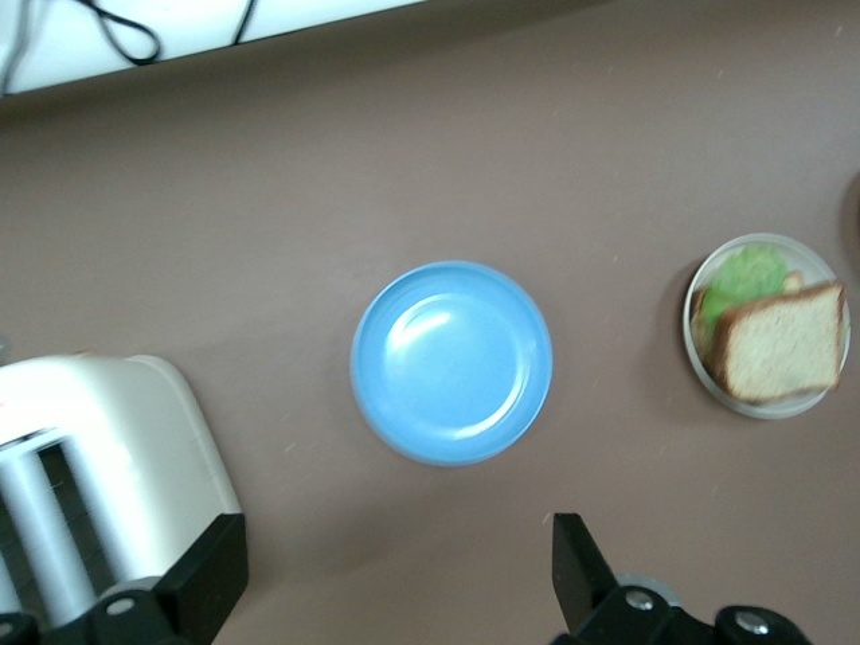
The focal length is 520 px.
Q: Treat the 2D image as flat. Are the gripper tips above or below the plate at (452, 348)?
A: Below.
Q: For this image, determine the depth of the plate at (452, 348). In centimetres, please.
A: Around 53.5 cm.
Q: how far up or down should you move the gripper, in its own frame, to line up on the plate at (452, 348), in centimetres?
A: 0.9 cm up.
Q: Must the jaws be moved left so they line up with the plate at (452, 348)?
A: No.
